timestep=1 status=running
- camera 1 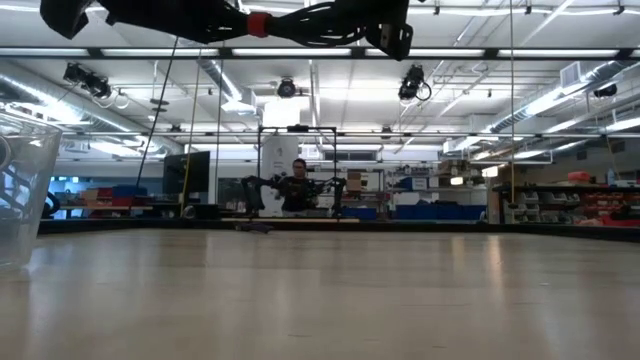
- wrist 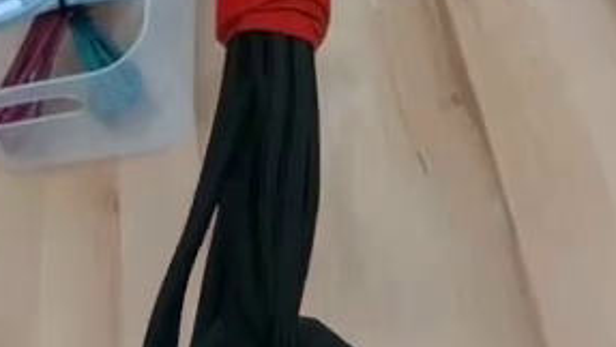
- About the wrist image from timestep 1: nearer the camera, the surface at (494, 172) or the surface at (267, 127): surface at (267, 127)
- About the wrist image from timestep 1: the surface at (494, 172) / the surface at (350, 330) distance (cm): 9.7
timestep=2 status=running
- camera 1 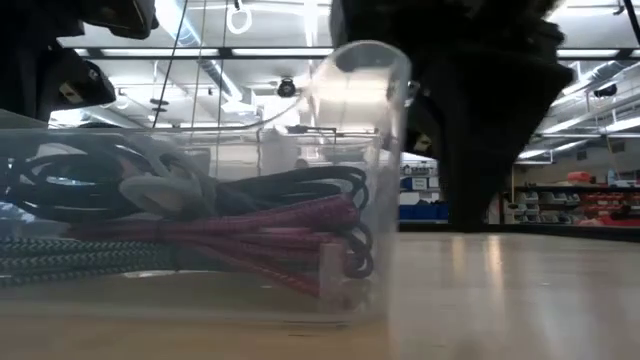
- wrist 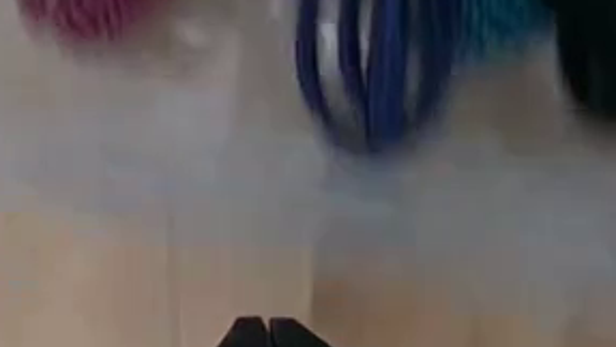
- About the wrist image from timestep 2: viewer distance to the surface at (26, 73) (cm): 14.0
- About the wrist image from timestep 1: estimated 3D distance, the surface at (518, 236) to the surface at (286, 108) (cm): 22.9
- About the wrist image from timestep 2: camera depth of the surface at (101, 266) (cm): 14.0
